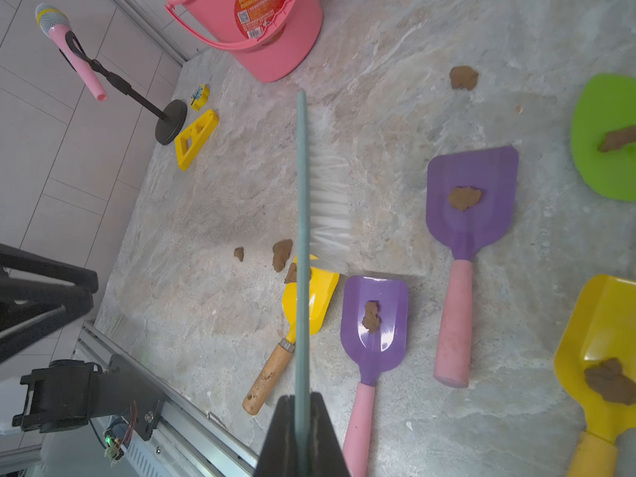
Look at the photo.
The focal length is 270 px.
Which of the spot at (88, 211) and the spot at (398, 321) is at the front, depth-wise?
the spot at (398, 321)
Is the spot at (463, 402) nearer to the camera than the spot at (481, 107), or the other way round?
the spot at (463, 402)
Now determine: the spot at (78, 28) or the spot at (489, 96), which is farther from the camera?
the spot at (78, 28)
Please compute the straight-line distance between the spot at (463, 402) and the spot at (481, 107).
277 mm
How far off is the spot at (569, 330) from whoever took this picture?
211 mm
